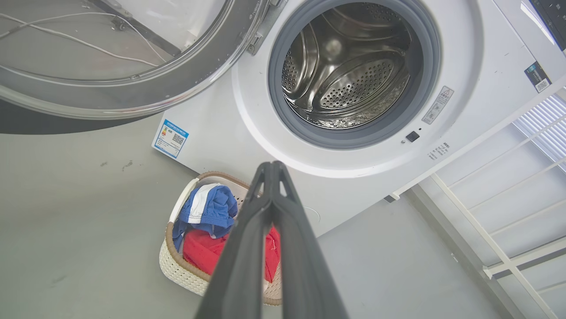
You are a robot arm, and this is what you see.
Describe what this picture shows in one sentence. A gripper reaches toward a basket of red and blue clothes on the floor in front of a white front-loading washing machine.
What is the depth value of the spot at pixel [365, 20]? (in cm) It's roughly 67.4 centimeters from the lens.
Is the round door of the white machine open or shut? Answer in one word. Open
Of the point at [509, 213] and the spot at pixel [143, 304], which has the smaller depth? Going with the spot at pixel [143, 304].
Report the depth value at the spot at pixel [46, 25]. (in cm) 70.1 centimeters.
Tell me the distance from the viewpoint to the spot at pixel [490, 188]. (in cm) Close to 151.3 centimeters.
